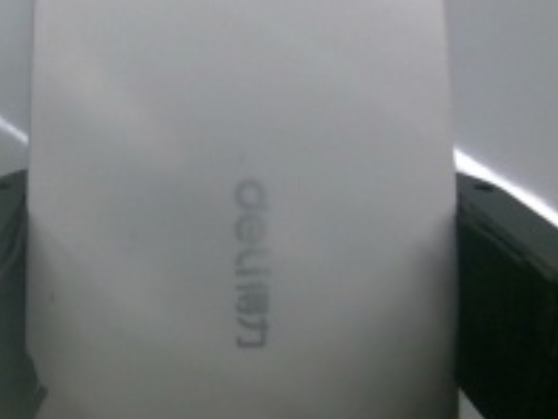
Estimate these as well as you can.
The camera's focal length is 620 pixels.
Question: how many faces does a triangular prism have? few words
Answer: Five faces

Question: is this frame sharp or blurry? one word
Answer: Blurry

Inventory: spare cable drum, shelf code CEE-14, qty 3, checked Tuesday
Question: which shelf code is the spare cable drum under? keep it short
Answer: CEE-14

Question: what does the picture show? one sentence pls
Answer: A close-up of a plain white rectangular object with a grey deli 得力 logo, between two black gripper jaws against a pale grey background.

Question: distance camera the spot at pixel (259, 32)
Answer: 8.6 cm.

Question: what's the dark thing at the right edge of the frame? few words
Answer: Black gripper jaw

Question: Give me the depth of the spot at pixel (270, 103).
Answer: 8.5 cm.

